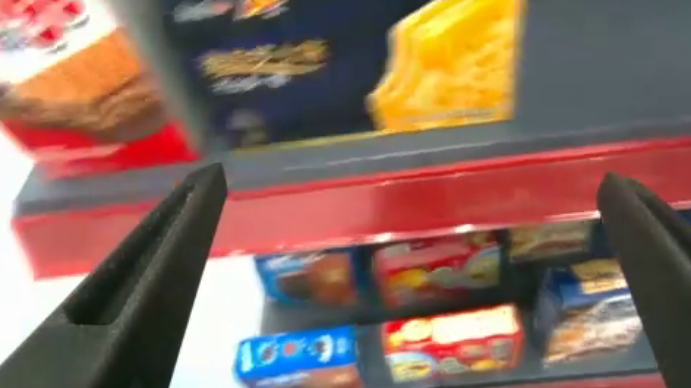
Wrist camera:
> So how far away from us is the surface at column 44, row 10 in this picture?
0.216 m.
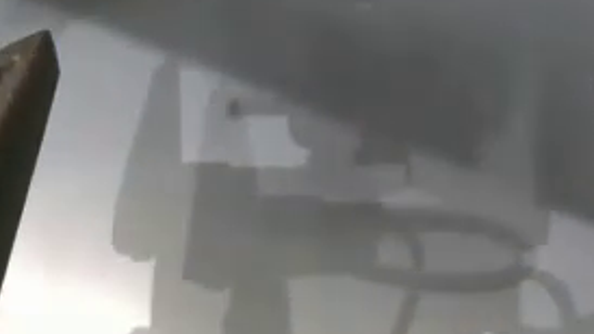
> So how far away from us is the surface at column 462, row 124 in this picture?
0.272 m.
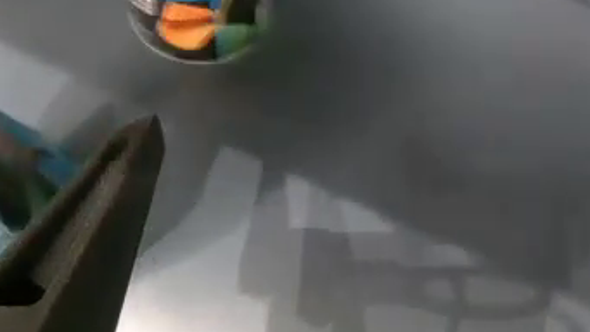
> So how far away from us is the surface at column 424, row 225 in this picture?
0.272 m.
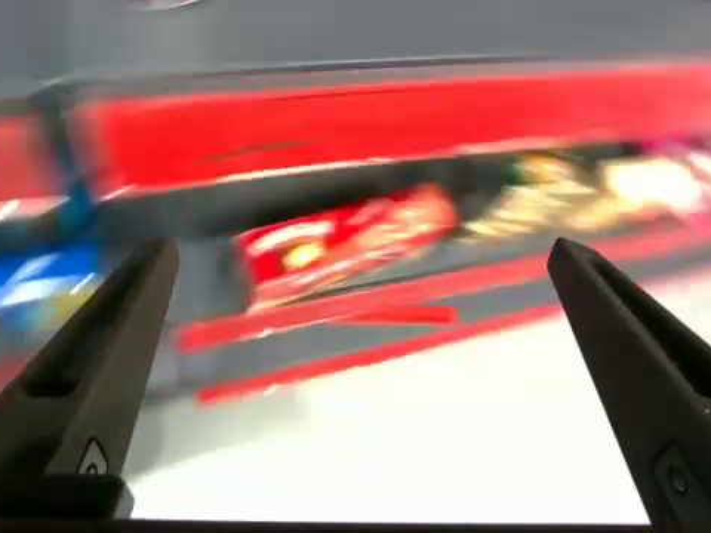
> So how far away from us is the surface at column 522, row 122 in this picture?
0.291 m.
